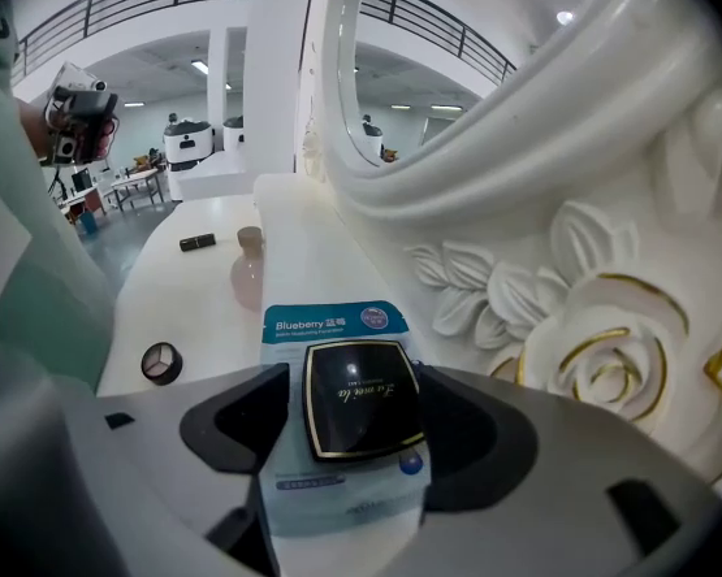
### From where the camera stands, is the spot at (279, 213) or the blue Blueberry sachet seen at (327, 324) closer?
the blue Blueberry sachet seen at (327, 324)

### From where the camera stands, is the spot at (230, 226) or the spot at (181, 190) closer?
the spot at (230, 226)

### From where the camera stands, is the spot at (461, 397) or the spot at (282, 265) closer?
the spot at (461, 397)

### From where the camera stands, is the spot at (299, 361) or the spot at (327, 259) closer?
the spot at (299, 361)

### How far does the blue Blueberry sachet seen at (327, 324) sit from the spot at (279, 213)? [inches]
around 9.0in

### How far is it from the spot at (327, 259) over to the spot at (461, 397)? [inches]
around 7.4in

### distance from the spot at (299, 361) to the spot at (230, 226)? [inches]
around 17.1in

